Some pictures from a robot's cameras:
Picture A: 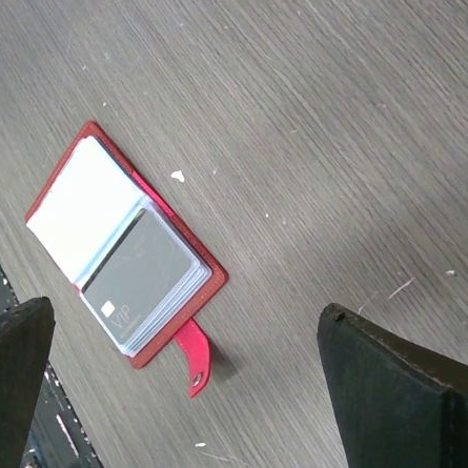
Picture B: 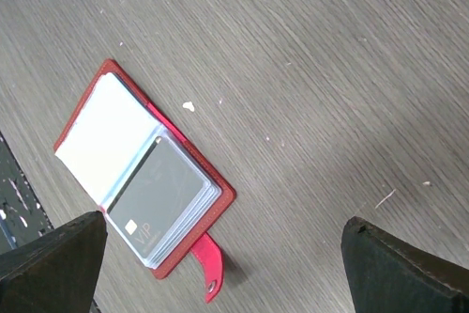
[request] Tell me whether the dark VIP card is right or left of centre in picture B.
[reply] left
